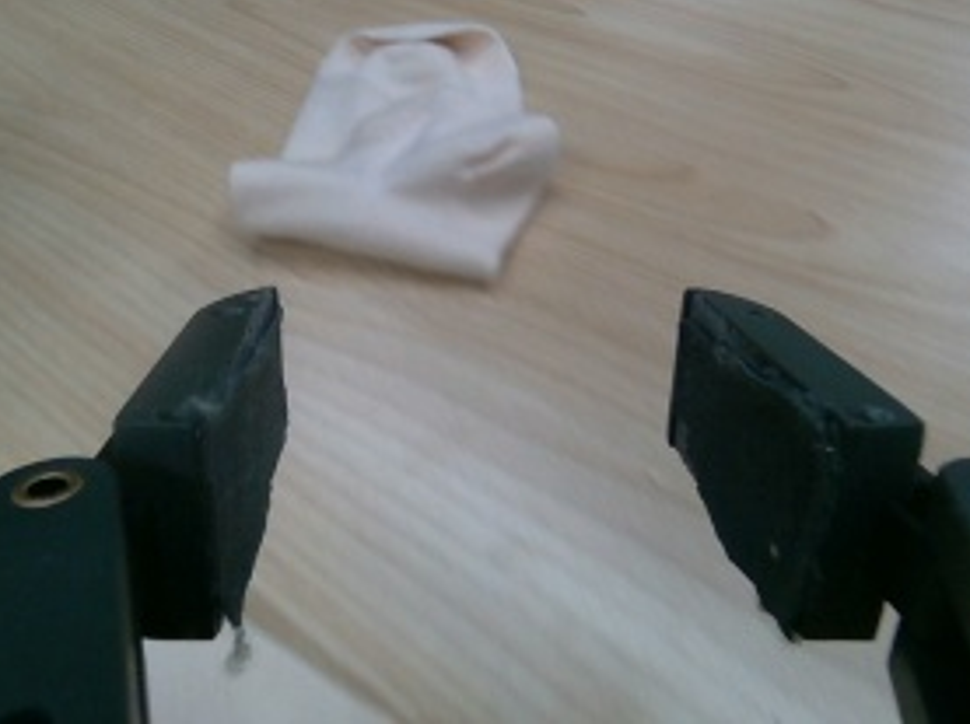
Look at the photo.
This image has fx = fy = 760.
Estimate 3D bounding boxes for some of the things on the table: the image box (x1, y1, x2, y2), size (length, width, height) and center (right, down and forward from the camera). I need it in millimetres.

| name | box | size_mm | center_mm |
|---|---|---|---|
| white cloth | [231, 24, 560, 280] | [105, 92, 24] | [-22, -76, 242] |

